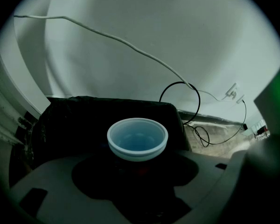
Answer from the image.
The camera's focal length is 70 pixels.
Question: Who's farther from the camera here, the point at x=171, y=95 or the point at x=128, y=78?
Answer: The point at x=171, y=95

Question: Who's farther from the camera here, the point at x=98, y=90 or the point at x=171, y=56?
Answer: The point at x=98, y=90

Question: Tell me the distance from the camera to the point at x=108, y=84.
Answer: 26.9 centimeters

